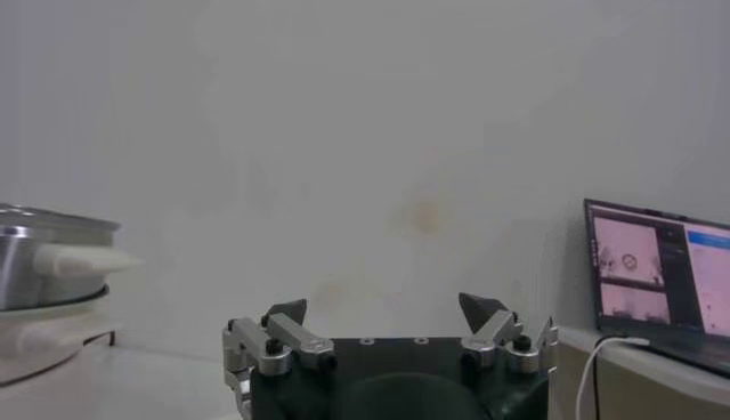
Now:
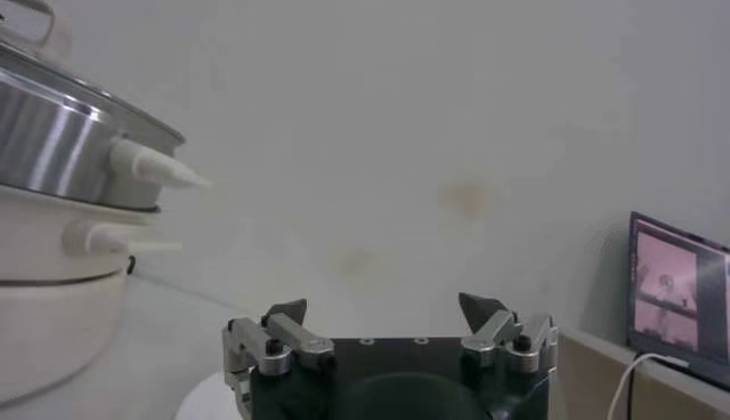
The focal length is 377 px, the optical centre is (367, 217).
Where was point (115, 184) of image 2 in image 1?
[50, 285]
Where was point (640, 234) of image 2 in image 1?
[596, 219]
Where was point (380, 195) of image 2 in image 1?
[340, 227]
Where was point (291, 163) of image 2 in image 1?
[251, 213]
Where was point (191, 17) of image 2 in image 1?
[137, 95]
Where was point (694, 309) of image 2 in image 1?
[661, 283]
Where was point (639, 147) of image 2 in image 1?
[582, 136]
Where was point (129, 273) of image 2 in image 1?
[111, 345]
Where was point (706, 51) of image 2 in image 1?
[627, 35]
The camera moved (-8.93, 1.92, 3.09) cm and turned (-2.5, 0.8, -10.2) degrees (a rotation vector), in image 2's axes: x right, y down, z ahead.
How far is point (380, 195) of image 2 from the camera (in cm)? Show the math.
Same point in image 1: (340, 227)
Lens distortion: small
Corrected for the turn = (340, 227) rotated by (2.5, -0.8, 10.2) degrees = (335, 205)
Shift in x = 335 - 380 = -45 px
Pixels from centre = 335 - 367 = -32 px
Depth = (focal length × move right - pixels from centre × move ahead) / shift = (377 × (-8.93) - (-32) × 3.09) / (-45) = (-3366.61 - (-98.88)) / (-45) = -3267.73 / (-45) = 72.6 cm
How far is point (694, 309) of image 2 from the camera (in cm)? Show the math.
Same point in image 1: (661, 283)
Lens distortion: small
Corrected for the turn = (661, 283) rotated by (2.5, -0.8, 10.2) degrees = (635, 315)
Shift in x = 635 - 694 = -59 px
Pixels from centre = 635 - 367 = 268 px
Depth = (focal length × move right - pixels from centre × move ahead) / shift = (377 × (-8.93) - 268 × 3.09) / (-59) = (-3366.61 - 828.12) / (-59) = -4194.73 / (-59) = 71.1 cm
